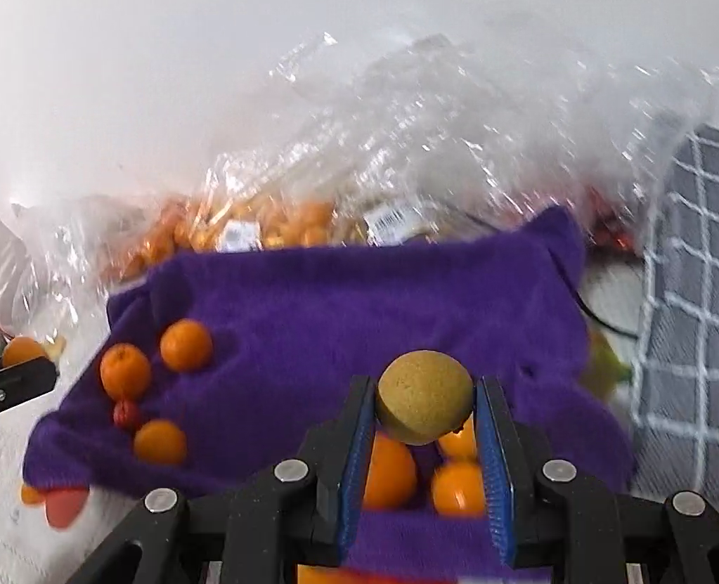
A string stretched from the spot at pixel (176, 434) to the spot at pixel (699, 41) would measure 0.591 m.
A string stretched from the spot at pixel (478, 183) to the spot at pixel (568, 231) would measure 0.093 m.
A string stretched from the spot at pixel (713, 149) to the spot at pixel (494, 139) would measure 0.195 m.
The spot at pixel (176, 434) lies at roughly 0.238 m from the camera.
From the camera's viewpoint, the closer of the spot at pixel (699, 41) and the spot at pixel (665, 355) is the spot at pixel (665, 355).
